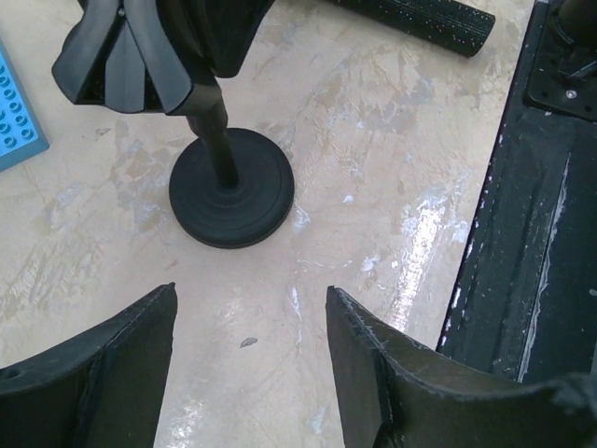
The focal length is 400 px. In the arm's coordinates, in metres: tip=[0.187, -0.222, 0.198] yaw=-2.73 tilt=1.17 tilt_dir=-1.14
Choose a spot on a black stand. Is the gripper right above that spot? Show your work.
Black stand: pixel (231, 179)
Going straight down, the gripper lands at: (268, 332)
Error right in the picture ~ -0.031 m
Error up in the picture ~ 0.122 m
Picture right, in the arm's axes = (cos(yaw), sin(yaw)) = (cos(-2.73), sin(-2.73)) = (-0.916, -0.400)
Picture up, in the arm's axes = (-sin(yaw), cos(yaw)) = (0.400, -0.916)
Move = error right * picture right + error up * picture up = -0.031 * (-0.916, -0.400) + 0.122 * (0.400, -0.916) = (0.077, -0.099) m
Goal = tip + move = (0.187, -0.222) + (0.077, -0.099) = (0.264, -0.321) m
Distance to move = sqrt(0.077**2 + (-0.099)**2) = 0.125 m
Lined up (within 0.02 m)? 0.125 >= 0.02, so no
